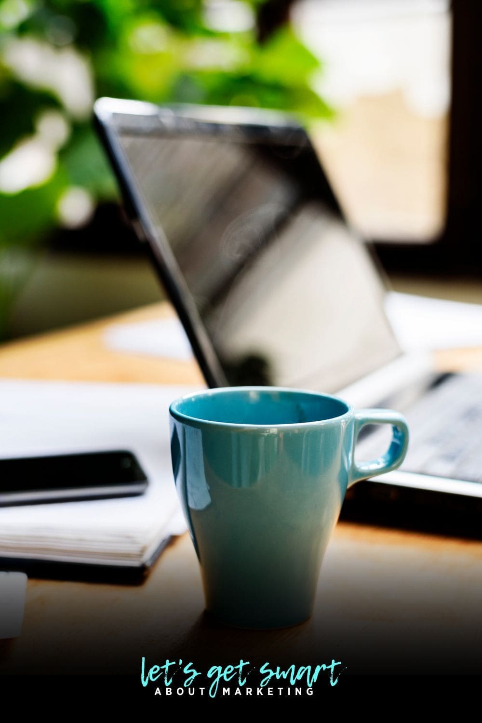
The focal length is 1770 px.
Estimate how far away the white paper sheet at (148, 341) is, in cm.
179.4
